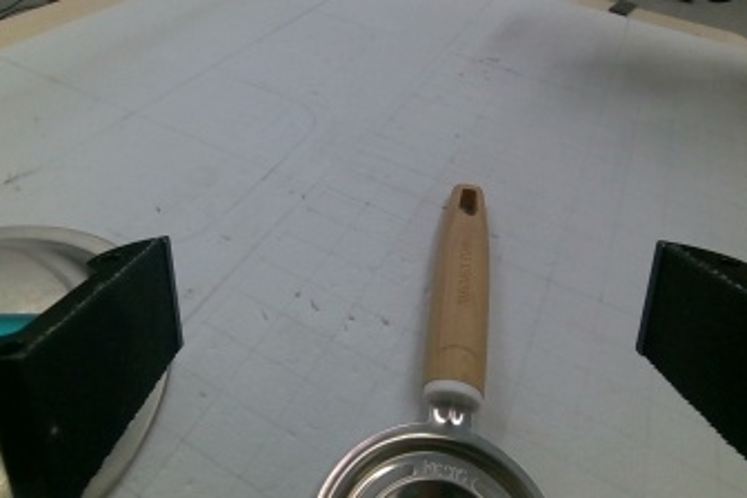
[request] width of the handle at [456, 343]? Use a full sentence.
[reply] The width of the handle at [456, 343] is 2.2cm.
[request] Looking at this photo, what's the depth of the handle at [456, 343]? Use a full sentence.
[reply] From where the picture was taken, the handle at [456, 343] is about 17.3cm away.
